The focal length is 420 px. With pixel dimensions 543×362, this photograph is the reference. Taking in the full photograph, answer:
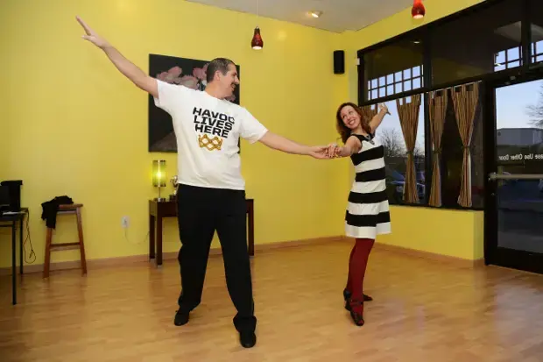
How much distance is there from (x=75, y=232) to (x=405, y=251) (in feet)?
12.3

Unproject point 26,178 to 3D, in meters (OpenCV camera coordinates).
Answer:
(-2.42, -0.03, 4.19)

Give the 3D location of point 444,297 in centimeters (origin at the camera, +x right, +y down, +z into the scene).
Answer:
(133, 89, 326)

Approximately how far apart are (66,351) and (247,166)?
11.1 feet

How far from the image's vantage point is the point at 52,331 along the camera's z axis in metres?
2.56

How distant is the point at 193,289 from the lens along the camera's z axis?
2.63 meters

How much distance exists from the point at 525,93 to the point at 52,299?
464 centimetres

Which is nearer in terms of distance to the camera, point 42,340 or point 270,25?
point 42,340

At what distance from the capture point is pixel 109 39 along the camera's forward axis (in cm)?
456

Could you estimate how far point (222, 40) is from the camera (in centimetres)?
520

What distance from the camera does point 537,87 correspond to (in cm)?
408

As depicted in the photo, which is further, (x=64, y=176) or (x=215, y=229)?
(x=64, y=176)

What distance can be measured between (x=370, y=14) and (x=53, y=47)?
12.3ft

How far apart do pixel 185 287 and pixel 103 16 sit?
3.32m

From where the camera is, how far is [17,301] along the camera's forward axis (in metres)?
3.21

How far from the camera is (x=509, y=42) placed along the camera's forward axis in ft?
14.0

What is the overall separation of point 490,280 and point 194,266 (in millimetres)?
2725

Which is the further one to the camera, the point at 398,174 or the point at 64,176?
the point at 398,174

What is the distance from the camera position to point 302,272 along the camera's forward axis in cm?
415

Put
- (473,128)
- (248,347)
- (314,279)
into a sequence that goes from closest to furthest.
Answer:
(248,347), (314,279), (473,128)

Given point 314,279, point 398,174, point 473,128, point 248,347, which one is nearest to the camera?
point 248,347

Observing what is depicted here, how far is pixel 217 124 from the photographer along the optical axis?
235cm

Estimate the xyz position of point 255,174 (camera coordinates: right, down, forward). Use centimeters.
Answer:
(-21, -8, 541)
